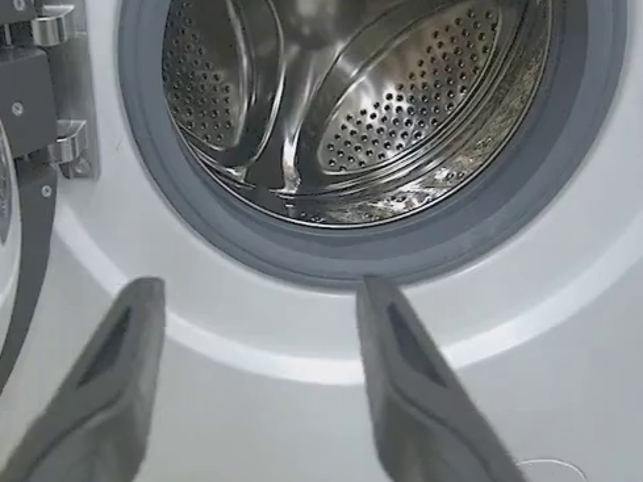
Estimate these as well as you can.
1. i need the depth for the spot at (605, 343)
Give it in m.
0.533 meters
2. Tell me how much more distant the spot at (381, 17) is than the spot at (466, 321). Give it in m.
0.236 meters
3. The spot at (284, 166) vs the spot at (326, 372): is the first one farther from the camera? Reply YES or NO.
YES
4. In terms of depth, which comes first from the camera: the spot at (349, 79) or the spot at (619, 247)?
the spot at (619, 247)
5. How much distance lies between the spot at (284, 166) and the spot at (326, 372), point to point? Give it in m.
0.388 meters
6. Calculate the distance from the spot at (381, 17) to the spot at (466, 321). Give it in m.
0.407 meters
